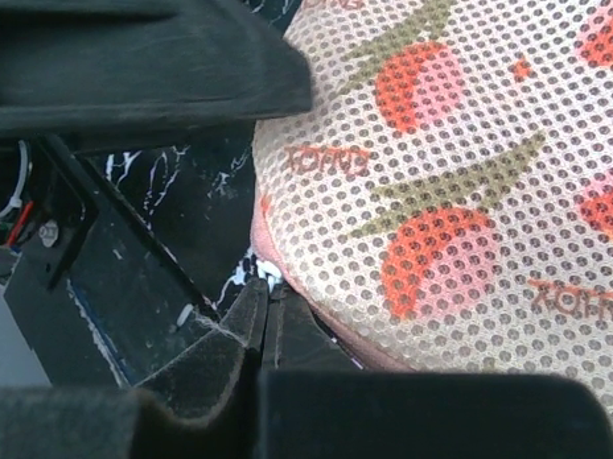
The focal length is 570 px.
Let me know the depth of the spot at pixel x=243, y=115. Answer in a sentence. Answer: From the viewpoint of this photo, the spot at pixel x=243, y=115 is 12.7 cm away.
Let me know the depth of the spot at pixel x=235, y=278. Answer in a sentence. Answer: From the viewpoint of this photo, the spot at pixel x=235, y=278 is 28.6 cm away.
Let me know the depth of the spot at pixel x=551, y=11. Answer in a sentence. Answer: From the viewpoint of this photo, the spot at pixel x=551, y=11 is 14.0 cm away.
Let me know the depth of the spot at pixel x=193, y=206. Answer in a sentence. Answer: From the viewpoint of this photo, the spot at pixel x=193, y=206 is 31.3 cm away.
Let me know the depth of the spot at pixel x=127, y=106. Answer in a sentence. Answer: From the viewpoint of this photo, the spot at pixel x=127, y=106 is 12.1 cm away.
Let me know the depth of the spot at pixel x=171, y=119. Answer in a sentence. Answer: From the viewpoint of this photo, the spot at pixel x=171, y=119 is 12.3 cm away.
